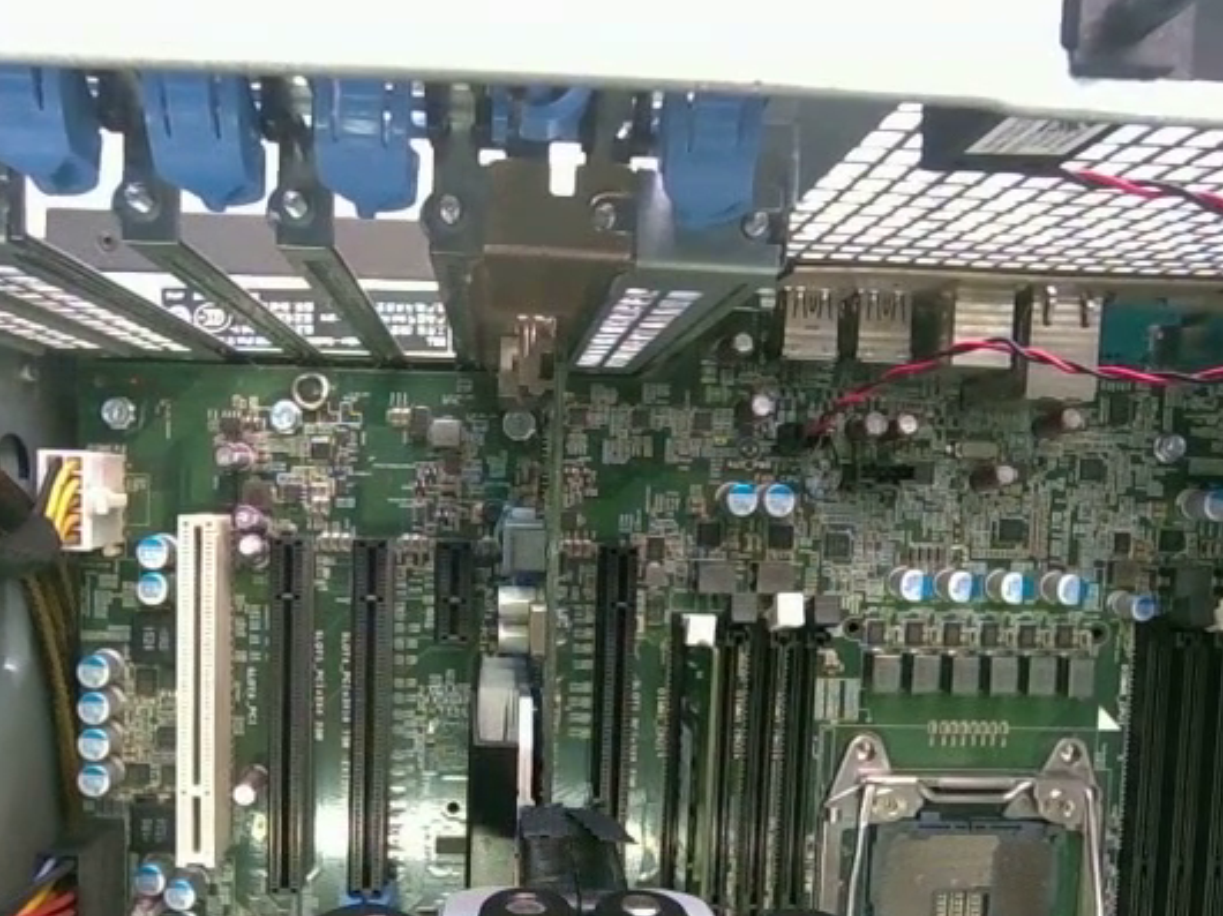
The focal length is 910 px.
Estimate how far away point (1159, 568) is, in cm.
23.8
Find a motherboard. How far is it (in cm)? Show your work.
Location: (781, 626)
Edges: (83, 626), (1144, 676)
Size in the image = √((1144 - 83)² + (676 - 626)²) = 1062 px
Physical size ≈ 27.5 cm
Distance from the camera = focal length · physical size / size in the image = 910 · 27.5 / 1062 = 23.6 cm
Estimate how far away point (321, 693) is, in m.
0.231
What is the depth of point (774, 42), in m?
0.080
